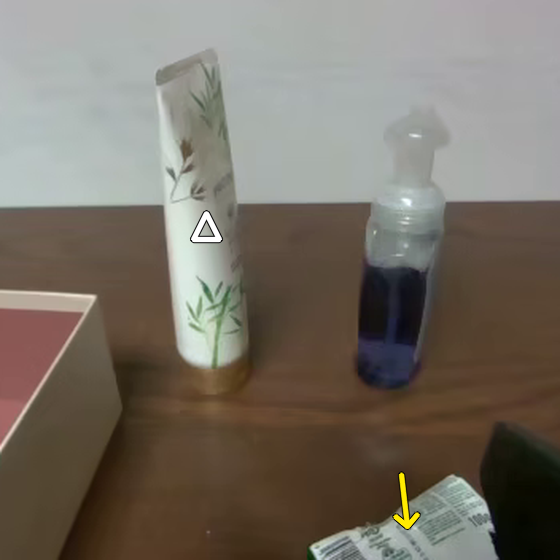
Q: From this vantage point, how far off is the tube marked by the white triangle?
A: 0.280 m
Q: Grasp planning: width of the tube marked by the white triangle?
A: 0.041 m
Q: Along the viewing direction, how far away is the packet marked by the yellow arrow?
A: 0.224 m
